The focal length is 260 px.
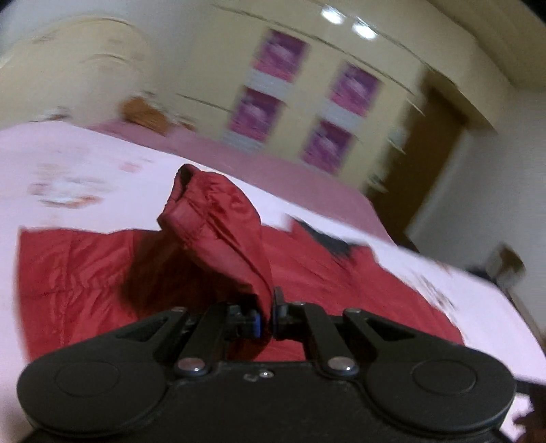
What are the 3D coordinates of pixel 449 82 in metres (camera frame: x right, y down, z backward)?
(1.699, -1.392, -1.563)

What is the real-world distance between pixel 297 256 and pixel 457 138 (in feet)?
10.070

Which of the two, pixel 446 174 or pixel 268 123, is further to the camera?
pixel 446 174

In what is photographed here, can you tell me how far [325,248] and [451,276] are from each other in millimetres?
495

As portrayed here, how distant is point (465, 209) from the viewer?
2.072 m

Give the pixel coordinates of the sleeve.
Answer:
[218, 228]

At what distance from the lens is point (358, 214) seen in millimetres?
1433

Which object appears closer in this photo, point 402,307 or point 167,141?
point 402,307

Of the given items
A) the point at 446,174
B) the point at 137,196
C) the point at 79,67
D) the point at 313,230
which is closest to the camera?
the point at 137,196

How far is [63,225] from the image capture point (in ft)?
0.702

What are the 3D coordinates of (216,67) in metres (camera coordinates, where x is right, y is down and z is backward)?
(-0.389, -1.343, -1.719)

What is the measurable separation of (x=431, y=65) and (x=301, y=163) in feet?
5.139

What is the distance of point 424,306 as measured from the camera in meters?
0.365

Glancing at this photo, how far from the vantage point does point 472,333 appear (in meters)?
0.374

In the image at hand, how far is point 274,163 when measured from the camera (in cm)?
160.5

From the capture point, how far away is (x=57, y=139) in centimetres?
33.9

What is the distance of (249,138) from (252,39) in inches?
34.15

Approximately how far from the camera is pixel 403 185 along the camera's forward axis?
8.409ft
